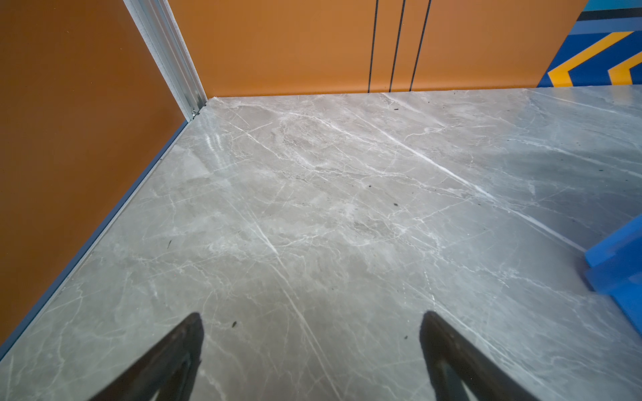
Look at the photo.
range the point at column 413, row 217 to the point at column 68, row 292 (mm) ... 319
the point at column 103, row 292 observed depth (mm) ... 195
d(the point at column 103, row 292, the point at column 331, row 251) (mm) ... 201
